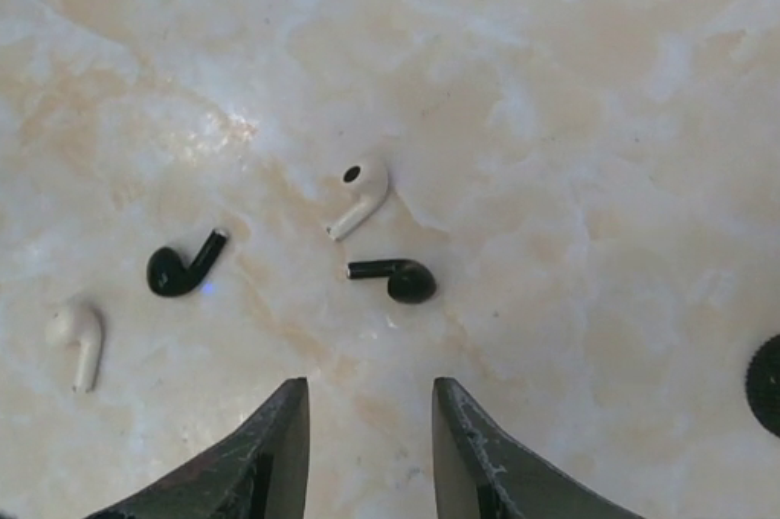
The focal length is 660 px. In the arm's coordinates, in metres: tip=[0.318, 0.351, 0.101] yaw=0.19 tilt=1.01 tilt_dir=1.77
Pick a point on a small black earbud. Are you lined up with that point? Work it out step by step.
Small black earbud: pixel (414, 284)
Where the gripper would land if lowered straight down: (381, 393)
Error right in the image ≈ 0.011 m
Error up in the image ≈ 0.037 m
Image right, in the arm's axes = (cos(yaw), sin(yaw)) = (cos(0.19), sin(0.19)) = (0.982, 0.189)
Image up, in the arm's axes = (-sin(yaw), cos(yaw)) = (-0.189, 0.982)
Move = error right × image right + error up × image up = 0.011 × (0.982, 0.189) + 0.037 × (-0.189, 0.982) = (0.004, 0.038) m
Goal = tip + move = (0.318, 0.351) + (0.004, 0.038) = (0.322, 0.389) m
Distance to move = √(0.004² + 0.038²) = 0.038 m
Lined up (within 0.02 m)? 0.038 ≥ 0.02, so no
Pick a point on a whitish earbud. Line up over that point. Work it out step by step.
Whitish earbud: pixel (77, 322)
Where the gripper would land if lowered straight down: (381, 393)
Error right in the image ≈ -0.105 m
Error up in the image ≈ 0.023 m
Image right, in the arm's axes = (cos(yaw), sin(yaw)) = (cos(0.19), sin(0.19)) = (0.982, 0.189)
Image up, in the arm's axes = (-sin(yaw), cos(yaw)) = (-0.189, 0.982)
Move = error right × image right + error up × image up = -0.105 × (0.982, 0.189) + 0.023 × (-0.189, 0.982) = (-0.107, 0.003) m
Goal = tip + move = (0.318, 0.351) + (-0.107, 0.003) = (0.211, 0.354) m
Distance to move = √((-0.107)² + 0.003²) = 0.107 m
Lined up already (within 0.02 m)? 0.107 ≥ 0.02, so no
